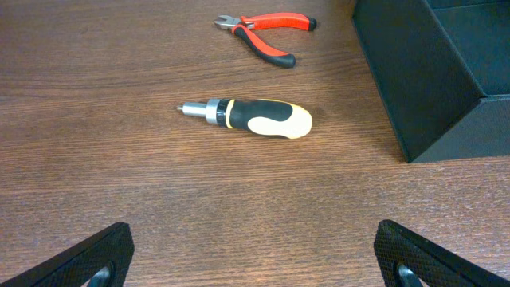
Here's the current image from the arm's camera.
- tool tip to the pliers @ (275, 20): 250 mm
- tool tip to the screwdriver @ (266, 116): 116 mm
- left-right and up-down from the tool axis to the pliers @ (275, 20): right: 21 mm / up: 70 mm
